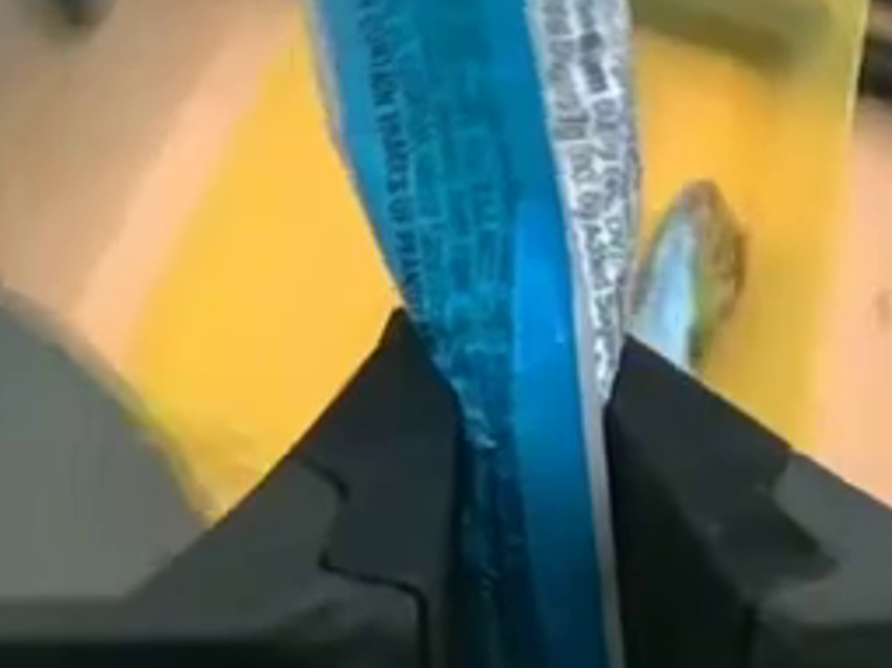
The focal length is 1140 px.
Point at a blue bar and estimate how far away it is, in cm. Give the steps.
Location: (449, 85)
Endpoints: (354, 179), (634, 133)
Apparent size = sqrt((634 - 354)^2 + (179 - 133)^2) = 284 px
Physical size: about 2.3 cm
Distance = focal length * physical size / apparent size = 1140 * 2.3 / 284 = 9.2 cm
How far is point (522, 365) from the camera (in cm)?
8.6
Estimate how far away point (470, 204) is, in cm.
8.8
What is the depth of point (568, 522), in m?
0.09
